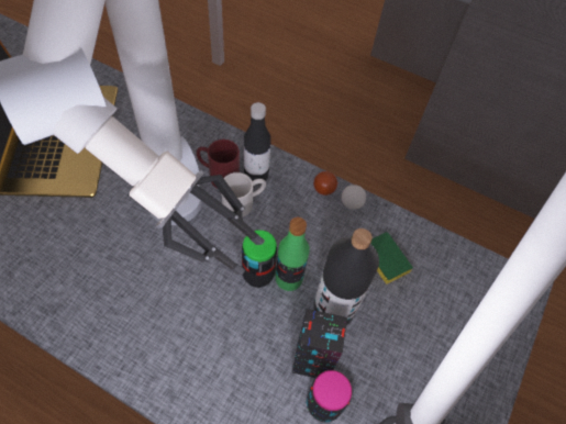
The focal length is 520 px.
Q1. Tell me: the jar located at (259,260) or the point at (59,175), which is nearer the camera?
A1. the jar located at (259,260)

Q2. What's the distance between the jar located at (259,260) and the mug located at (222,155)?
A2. 33.8 centimetres

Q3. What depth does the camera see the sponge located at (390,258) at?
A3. 113.9 centimetres

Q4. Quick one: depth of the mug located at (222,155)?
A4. 123.2 centimetres

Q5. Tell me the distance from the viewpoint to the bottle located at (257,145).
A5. 112.9 centimetres

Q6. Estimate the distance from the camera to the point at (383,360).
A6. 104.4 centimetres

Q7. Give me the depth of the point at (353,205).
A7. 119.5 centimetres

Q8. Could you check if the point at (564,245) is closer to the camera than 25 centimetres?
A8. no

